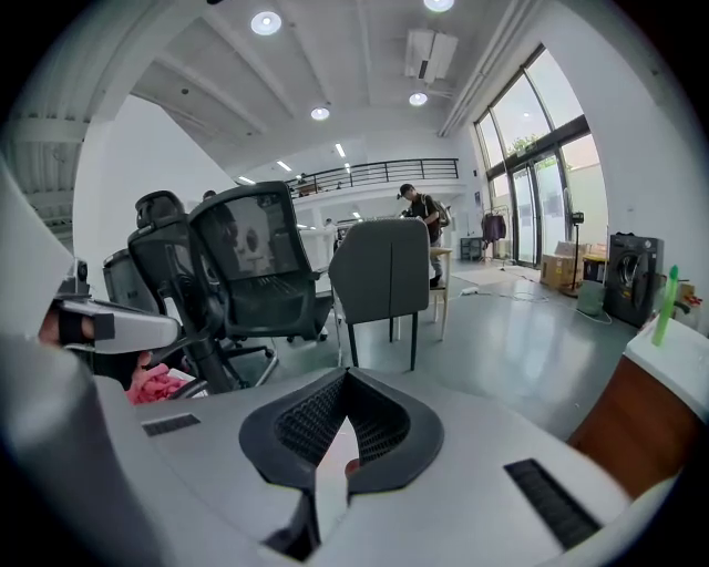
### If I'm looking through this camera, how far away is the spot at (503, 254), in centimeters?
About 333.8 cm from the camera.

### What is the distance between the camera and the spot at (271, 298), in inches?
Looks like 26.2 in.

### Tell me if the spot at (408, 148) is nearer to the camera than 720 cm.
yes

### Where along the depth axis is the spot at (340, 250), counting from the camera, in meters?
It's roughly 0.588 m from the lens.

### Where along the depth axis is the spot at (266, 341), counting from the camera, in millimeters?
Roughly 1253 mm from the viewpoint.

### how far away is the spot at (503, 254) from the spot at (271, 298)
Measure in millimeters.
I'd say 4994 mm.

